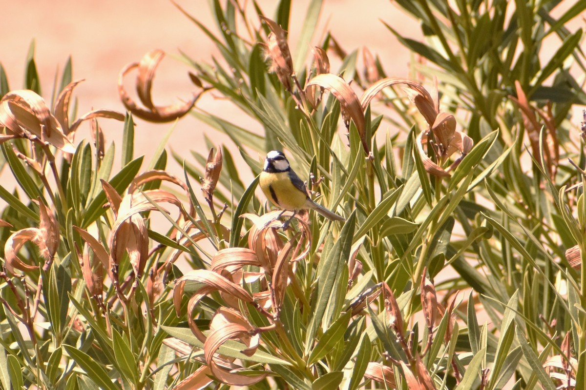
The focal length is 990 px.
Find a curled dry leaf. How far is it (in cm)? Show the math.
Pixel: (434, 122)
Opposite edges: (386, 79), (462, 155)
Apparent span = sqrt((462 - 386)^2 + (155 - 79)^2) = 107 px
True span: about 9.8 cm
Distance = focal length * true span / apparent span = 990 * 9.8 / 107 = 90.7 cm
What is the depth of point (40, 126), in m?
0.978
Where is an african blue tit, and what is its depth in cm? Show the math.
Pixel: (287, 187)
Opposite edges: (264, 164), (343, 220)
Apparent span = sqrt((343 - 264)^2 + (220 - 164)^2) = 97 px
True span: about 10.2 cm
Distance = focal length * true span / apparent span = 990 * 10.2 / 97 = 104.1 cm
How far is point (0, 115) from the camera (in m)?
0.952
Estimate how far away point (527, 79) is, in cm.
134.2
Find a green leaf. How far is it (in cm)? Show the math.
Pixel: (330, 275)
Opposite edges: (305, 344), (354, 211)
Apparent span = sqrt((354 - 305)^2 + (344 - 211)^2) = 142 px
True span: about 12.2 cm
Distance = focal length * true span / apparent span = 990 * 12.2 / 142 = 85.1 cm
